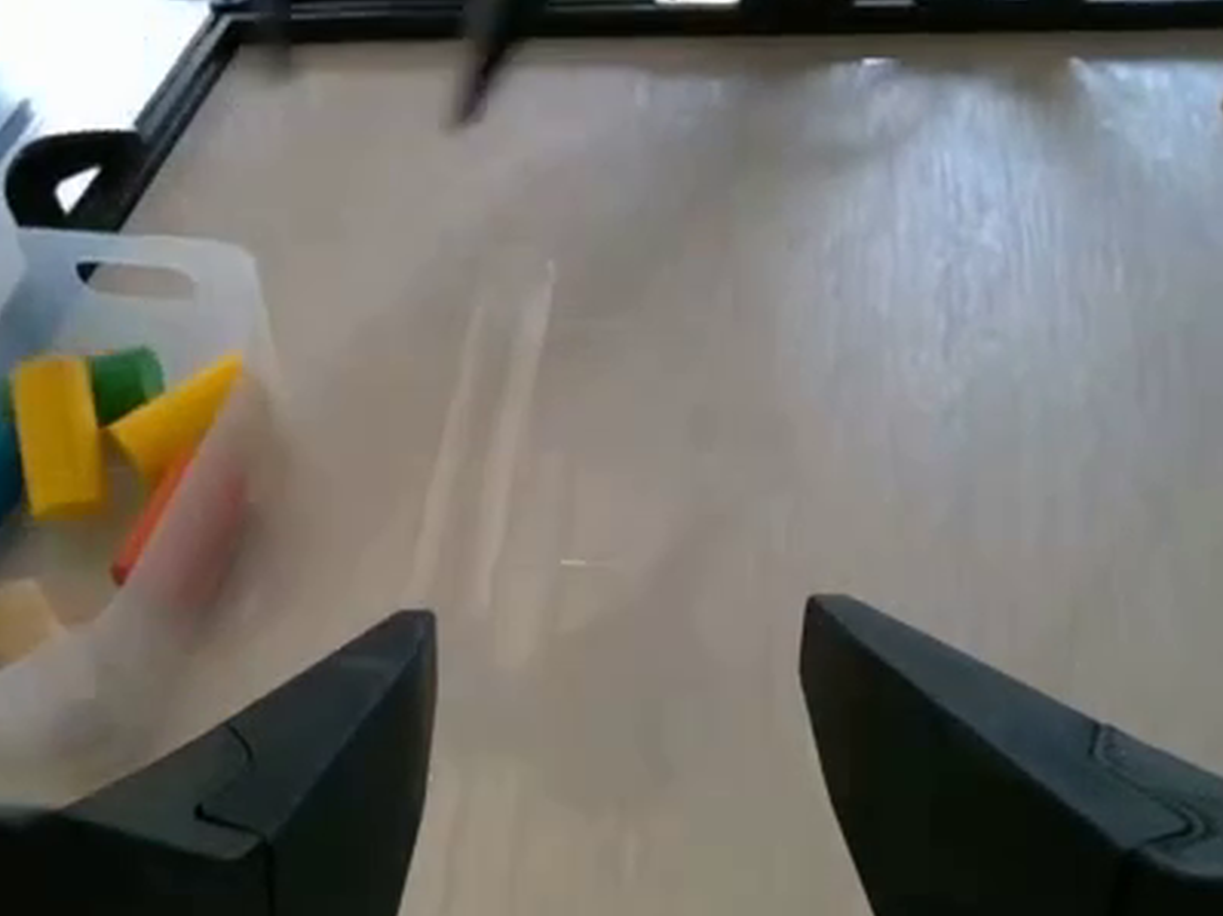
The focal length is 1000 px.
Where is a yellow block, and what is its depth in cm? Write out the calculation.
Pixel: (62, 454)
Endpoints: (18, 443), (97, 430)
Size in pixels = √((97 − 18)² + (443 − 430)²) = 80 px
True size ≈ 3.0 cm
Distance = focal length × true size ÷ size in pixels = 1000 × 3.0 ÷ 80 = 37.5 cm
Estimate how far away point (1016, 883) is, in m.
0.067
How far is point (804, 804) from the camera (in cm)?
30.8
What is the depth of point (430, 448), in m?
0.417
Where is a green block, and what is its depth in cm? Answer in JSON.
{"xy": [130, 378], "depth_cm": 41.5}
